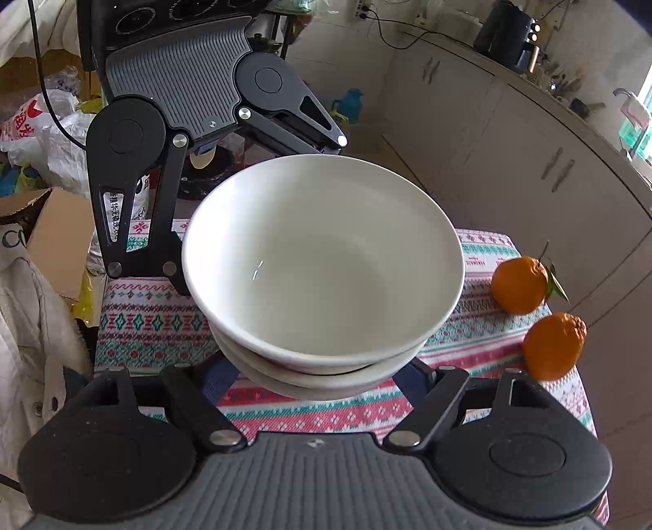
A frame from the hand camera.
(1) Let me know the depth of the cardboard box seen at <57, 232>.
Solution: Approx. 21.1 in
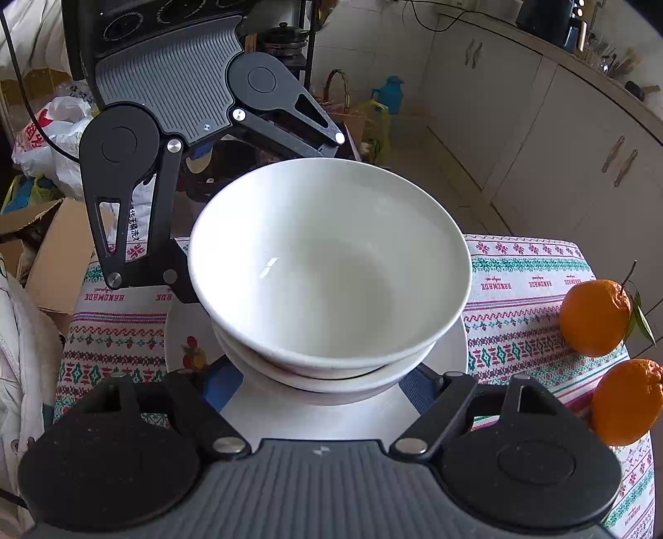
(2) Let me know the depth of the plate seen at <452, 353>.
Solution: Approx. 7.0 in
